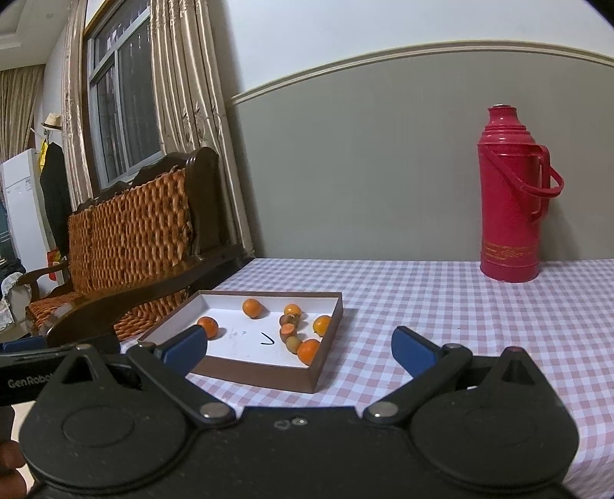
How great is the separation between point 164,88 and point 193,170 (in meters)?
0.409

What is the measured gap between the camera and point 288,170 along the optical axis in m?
0.835

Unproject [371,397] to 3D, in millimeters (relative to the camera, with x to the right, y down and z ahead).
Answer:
(87, 170, 315)

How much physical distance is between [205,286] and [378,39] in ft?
2.834

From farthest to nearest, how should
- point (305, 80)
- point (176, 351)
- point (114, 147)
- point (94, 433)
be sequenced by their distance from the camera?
point (114, 147) > point (305, 80) > point (176, 351) > point (94, 433)

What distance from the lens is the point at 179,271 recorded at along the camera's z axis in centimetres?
71.8

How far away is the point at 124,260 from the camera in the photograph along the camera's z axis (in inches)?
41.91

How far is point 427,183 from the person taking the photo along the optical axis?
0.649m

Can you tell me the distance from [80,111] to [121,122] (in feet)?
1.942

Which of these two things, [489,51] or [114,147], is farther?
[114,147]

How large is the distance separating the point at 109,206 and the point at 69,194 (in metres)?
0.998

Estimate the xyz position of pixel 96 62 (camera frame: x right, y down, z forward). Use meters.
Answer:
(-1.579, -1.523, 1.373)

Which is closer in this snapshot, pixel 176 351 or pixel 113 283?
pixel 176 351

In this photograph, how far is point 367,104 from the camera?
652mm

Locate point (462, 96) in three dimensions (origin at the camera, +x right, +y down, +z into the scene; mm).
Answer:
(392, -394, 524)

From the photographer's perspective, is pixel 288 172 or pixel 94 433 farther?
pixel 288 172

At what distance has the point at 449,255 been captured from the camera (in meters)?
0.680

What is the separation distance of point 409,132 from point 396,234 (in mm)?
274

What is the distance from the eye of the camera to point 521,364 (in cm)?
6.6

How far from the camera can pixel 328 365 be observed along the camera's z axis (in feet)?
1.288

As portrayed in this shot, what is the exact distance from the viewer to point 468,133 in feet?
1.812

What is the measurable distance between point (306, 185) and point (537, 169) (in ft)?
2.031

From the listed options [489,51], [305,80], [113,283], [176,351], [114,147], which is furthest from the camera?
[114,147]
